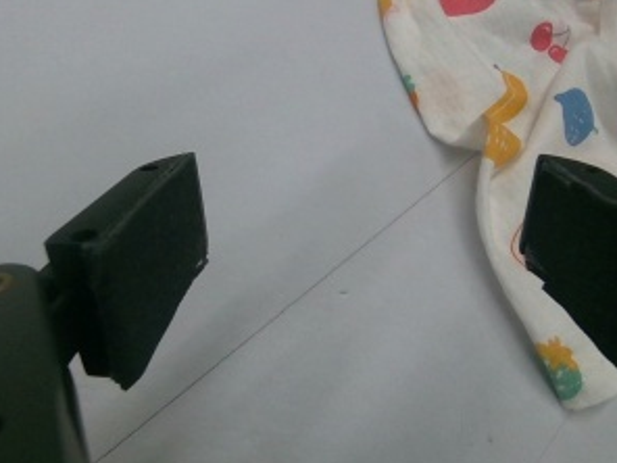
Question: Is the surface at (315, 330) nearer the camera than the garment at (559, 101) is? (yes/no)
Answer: yes

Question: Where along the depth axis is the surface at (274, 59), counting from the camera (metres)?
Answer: 0.194 metres

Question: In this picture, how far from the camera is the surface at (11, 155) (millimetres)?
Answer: 152 millimetres

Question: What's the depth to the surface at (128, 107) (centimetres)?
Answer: 16.9 centimetres

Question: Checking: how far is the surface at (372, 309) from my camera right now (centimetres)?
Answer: 15.4 centimetres

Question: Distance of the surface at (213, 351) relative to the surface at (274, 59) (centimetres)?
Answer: 12.5 centimetres

